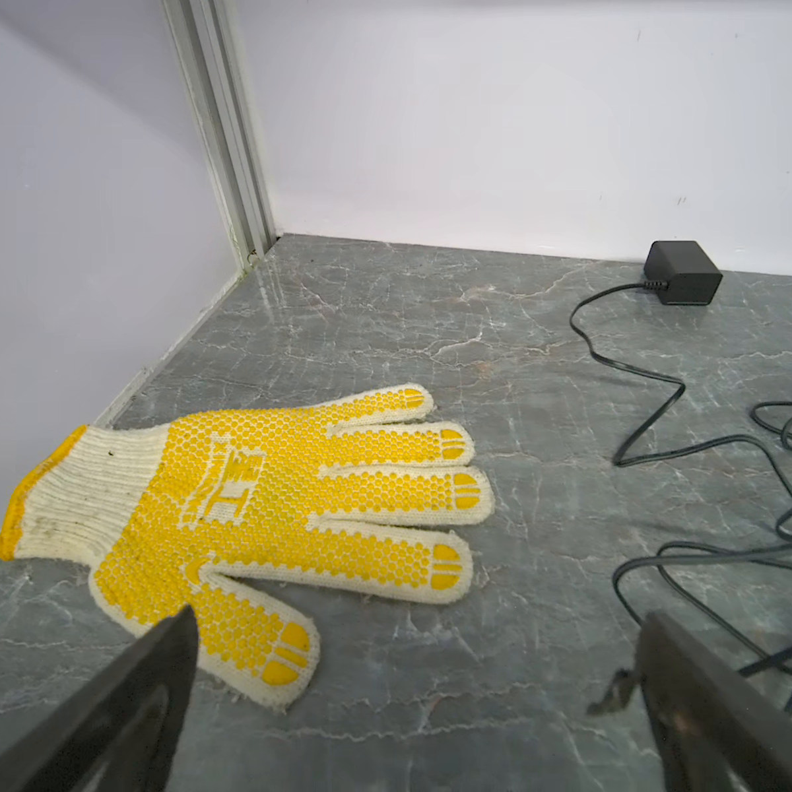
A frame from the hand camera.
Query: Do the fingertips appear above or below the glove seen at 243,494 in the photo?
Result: below
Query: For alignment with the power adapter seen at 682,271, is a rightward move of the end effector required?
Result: yes
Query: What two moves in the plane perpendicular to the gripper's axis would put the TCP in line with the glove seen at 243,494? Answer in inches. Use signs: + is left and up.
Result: [3.2, -2.4]
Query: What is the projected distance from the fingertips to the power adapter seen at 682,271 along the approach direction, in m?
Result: 0.262
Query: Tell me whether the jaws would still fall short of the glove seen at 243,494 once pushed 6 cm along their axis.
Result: yes
